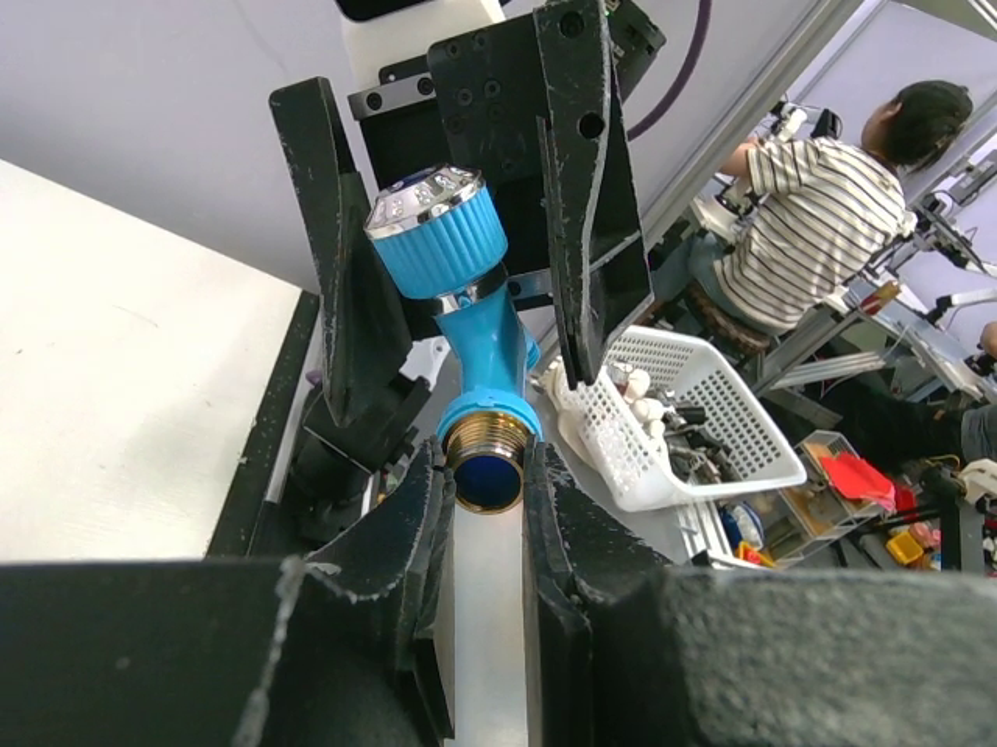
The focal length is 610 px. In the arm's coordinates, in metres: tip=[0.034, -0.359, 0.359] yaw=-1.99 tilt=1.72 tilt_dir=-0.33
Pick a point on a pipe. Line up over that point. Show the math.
Pipe: pixel (433, 229)
Spot straight below the gripper: (495, 453)
Gap right in the image ≈ -0.033 m
Gap up in the image ≈ 0.043 m
Image right, in the arm's axes = (cos(yaw), sin(yaw)) = (cos(-1.99), sin(-1.99)) = (-0.407, -0.913)
Image up, in the arm's axes = (-sin(yaw), cos(yaw)) = (0.913, -0.407)
Move = gap right * image right + gap up * image up = -0.033 * (-0.407, -0.913) + 0.043 * (0.913, -0.407) = (0.053, 0.013) m
New position = tip + move = (0.034, -0.359) + (0.053, 0.013) = (0.087, -0.346) m
Distance to move = sqrt(0.053^2 + 0.013^2) = 0.055 m
Lined up before the move (within 0.02 m)? 0.055 >= 0.02, so no
